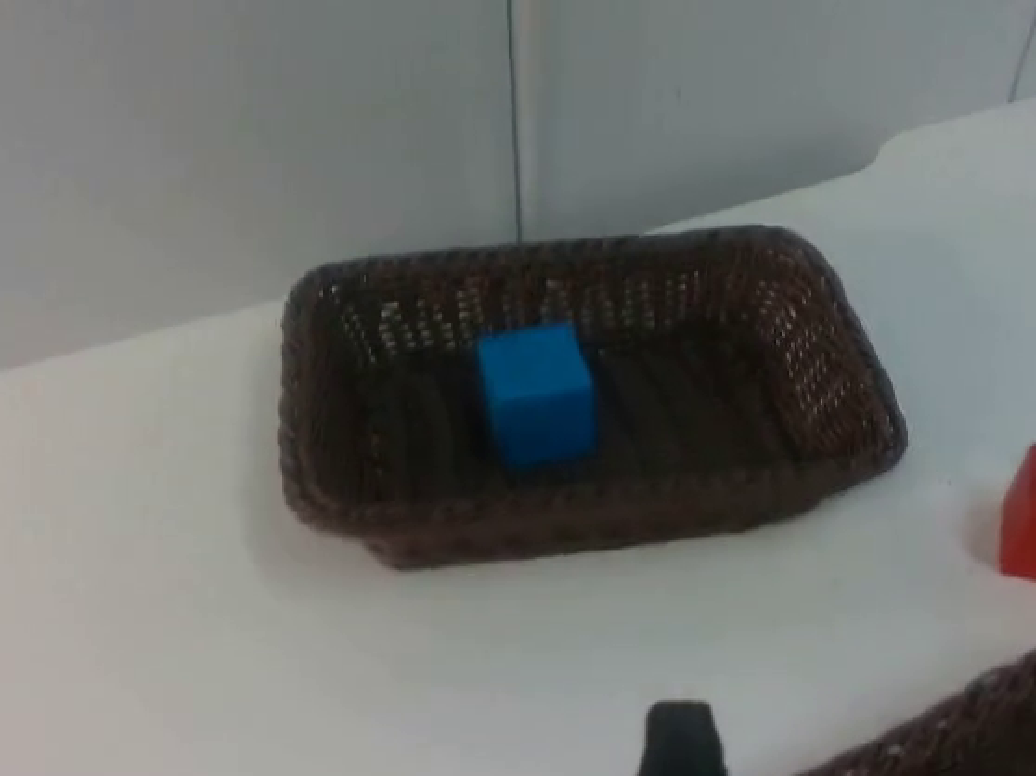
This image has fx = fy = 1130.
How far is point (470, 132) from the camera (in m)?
0.679
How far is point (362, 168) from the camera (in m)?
0.664
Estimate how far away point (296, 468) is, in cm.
51.6
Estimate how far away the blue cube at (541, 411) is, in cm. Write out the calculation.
True size: about 6.9 cm
Opposite edges: (526, 330), (551, 463)
Apparent size = sqrt((551 - 526)^2 + (463 - 330)^2) = 135 px
Distance = focal length * true size / apparent size = 1130 * 6.9 / 135 = 57.8 cm
